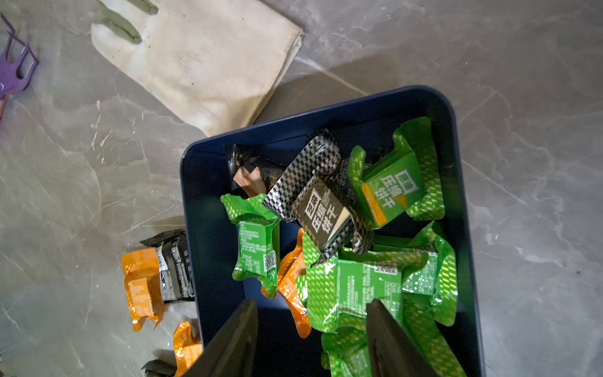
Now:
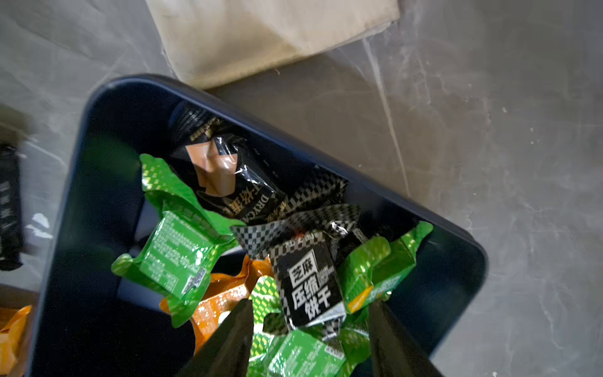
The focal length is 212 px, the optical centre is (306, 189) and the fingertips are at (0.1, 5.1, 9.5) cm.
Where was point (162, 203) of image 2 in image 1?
[239, 220]
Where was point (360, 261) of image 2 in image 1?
[352, 175]
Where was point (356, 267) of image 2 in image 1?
[353, 181]
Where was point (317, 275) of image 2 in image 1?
[322, 201]
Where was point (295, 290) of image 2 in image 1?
[313, 220]
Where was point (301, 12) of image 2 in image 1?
[256, 76]
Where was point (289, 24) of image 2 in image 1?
[253, 87]
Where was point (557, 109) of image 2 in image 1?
out of view
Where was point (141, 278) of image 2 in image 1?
[244, 273]
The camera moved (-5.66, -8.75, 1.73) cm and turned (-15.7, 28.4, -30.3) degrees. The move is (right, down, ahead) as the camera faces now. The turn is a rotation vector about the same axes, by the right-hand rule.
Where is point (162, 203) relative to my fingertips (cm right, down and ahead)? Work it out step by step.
Match in image 1: (239, 220)
Lens distortion: small
Without the rotation = (239, 220) rotated by (15.7, -28.4, 30.3) degrees = (96, 74)
Shift in y = 74 − 203 = -129 px
Pixels from centre = 74 − 189 = -115 px
Depth = (focal length × move down − pixels from centre × move ahead) / shift = (212 × (-8.75) − (-115) × 1.73) / (-129) = (-1855 − (-198.95)) / (-129) = -1656.05 / (-129) = 12.8 cm
Right of the camera = (x − centre x) × depth / focal length = (162 − 306) × 12.8 / 212 = -8.7 cm
Down from the camera = (y − centre y) × depth / focal length = (203 − 189) × 12.8 / 212 = 0.8 cm
From the fingertips = (right, down, depth) − fingertips = (-8.7, 0.8, 12.8) − (0.1, 5.1, 9.5) = (-8.8, -4.3, 3.3) cm
Between the fingers? no
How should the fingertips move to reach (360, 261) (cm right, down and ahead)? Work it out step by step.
Match in image 1: (352, 175)
Lens distortion: small
Without the rotation = (352, 175) rotated by (15.7, -28.4, 30.3) degrees = (266, 114)
Shift in y = 114 − 261 = -147 px
Pixels from centre = 114 − 189 = -75 px
Depth = (focal length × move down − pixels from centre × move ahead) / shift = (212 × (-8.75) − (-75) × 1.73) / (-147) = (-1855 − (-129.75)) / (-147) = -1725.25 / (-147) = 11.7 cm
Right of the camera ≈ 3.0 cm
Down from the camera ≈ 3.7 cm
From the fingertips = (right, down, depth) − fingertips = (3.0, 3.7, 11.7) − (0.1, 5.1, 9.5) = (2.9, -1.4, 2.2) cm
Between the fingers? no
